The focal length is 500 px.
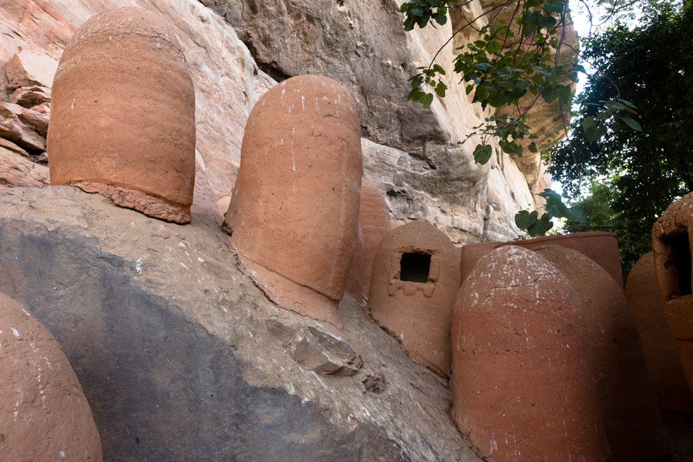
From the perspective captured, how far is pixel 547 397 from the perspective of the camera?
118 inches

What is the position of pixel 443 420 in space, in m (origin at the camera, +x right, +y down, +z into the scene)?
(0.63, 1.22, 3.23)

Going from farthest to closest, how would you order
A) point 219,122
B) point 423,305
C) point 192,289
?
1. point 219,122
2. point 423,305
3. point 192,289

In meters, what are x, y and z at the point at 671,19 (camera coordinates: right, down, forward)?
(5.43, -3.53, 8.39)

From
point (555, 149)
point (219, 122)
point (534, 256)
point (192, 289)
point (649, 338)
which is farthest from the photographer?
point (555, 149)

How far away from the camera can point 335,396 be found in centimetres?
259

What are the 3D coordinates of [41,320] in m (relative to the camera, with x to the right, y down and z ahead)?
(-1.36, 0.40, 2.24)

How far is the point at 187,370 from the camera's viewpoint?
2.28 meters

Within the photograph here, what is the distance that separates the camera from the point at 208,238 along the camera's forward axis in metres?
3.13

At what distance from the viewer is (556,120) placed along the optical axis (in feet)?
55.4

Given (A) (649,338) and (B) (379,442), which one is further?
(A) (649,338)

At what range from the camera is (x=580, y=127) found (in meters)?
9.12

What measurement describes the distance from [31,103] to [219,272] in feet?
10.1

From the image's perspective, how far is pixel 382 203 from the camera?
5980 mm

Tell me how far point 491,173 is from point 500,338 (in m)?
13.0

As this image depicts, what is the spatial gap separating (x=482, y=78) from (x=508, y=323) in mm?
2313

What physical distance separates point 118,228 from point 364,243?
3.33 m

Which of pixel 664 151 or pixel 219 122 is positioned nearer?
pixel 219 122

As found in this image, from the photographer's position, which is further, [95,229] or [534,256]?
[534,256]

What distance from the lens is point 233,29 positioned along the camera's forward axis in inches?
324

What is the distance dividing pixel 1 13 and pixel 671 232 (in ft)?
19.4

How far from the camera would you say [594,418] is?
3084 millimetres

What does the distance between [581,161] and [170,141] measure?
8219 millimetres
